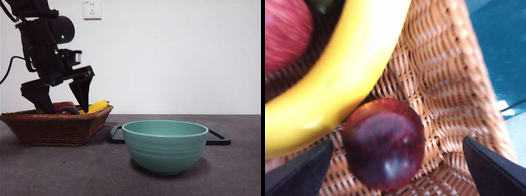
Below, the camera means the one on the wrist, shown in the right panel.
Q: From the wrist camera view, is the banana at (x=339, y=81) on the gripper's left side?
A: yes
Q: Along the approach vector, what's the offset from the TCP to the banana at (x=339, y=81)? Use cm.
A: ~1cm
